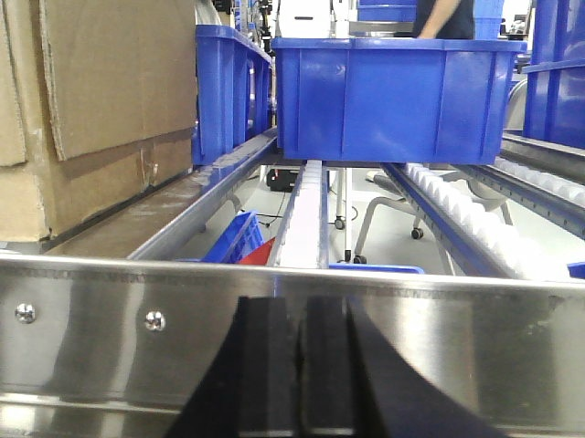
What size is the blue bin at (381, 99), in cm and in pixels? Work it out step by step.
Actual size ≈ 33.9 cm
Endpoints: (278, 99), (506, 101)
Size in the image = √((506 - 278)² + (101 - 99)²) = 228 px
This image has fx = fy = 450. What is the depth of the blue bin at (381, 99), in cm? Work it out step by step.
Distance from the camera = focal length · actual size / size in the image = 450 · 33.9 / 228 = 66.9 cm
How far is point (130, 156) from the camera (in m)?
0.391
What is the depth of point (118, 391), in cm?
22.1
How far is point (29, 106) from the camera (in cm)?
26.5
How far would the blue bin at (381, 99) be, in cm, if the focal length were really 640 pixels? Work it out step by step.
Distance from the camera = focal length · actual size / size in the image = 640 · 33.9 / 228 = 95.2 cm
